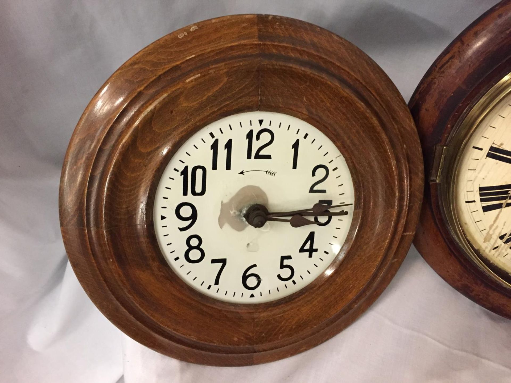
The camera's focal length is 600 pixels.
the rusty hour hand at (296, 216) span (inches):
3
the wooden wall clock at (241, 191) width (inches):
13
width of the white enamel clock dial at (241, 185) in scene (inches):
7
